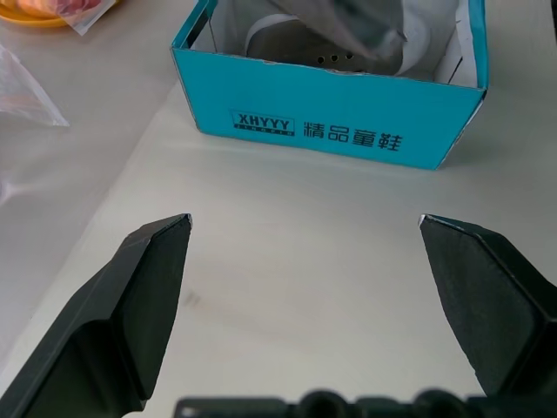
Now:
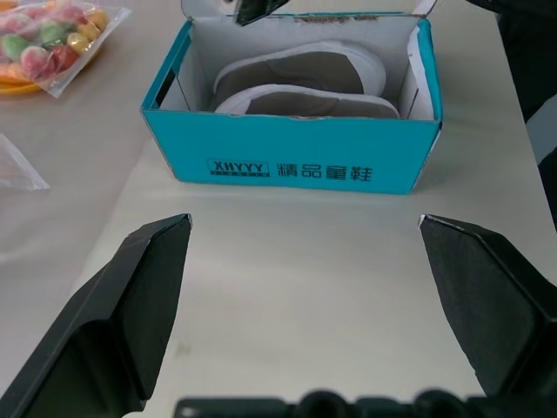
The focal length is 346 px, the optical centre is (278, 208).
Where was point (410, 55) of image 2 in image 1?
[458, 21]
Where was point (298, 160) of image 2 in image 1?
[326, 120]
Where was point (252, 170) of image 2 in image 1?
[278, 127]
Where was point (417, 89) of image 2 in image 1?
[461, 57]
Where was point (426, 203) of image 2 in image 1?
[454, 182]
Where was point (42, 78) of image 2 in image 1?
[68, 13]
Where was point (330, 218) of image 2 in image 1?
[352, 184]
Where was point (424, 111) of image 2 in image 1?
[466, 79]
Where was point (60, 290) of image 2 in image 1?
[73, 227]
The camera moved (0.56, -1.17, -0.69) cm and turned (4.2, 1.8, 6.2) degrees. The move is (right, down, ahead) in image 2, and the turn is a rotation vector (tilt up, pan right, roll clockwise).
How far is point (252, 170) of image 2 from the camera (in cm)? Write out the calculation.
Same point in image 1: (278, 127)
Lens distortion: small
Corrected for the turn = (278, 127) rotated by (-4.2, -1.8, -6.2) degrees = (260, 154)
Parallax in y = 154 - 170 = -16 px
Pixels from centre = 154 - 208 = -54 px
Depth = (focal length * move down - pixels from centre * move ahead) / parallax = (346 * (-1.17) - (-54) * (-0.69)) / (-16) = (-404.82 - 37.26) / (-16) = -442.08 / (-16) = 27.6 cm
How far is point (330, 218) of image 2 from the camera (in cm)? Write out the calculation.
Same point in image 1: (352, 184)
Lens distortion: small
Corrected for the turn = (352, 184) rotated by (-4.2, -1.8, -6.2) degrees = (339, 202)
Parallax in y = 202 - 218 = -16 px
Pixels from centre = 202 - 208 = -6 px
Depth = (focal length * move down - pixels from centre * move ahead) / parallax = (346 * (-1.17) - (-6) * (-0.69)) / (-16) = (-404.82 - 4.14) / (-16) = -408.96 / (-16) = 25.6 cm
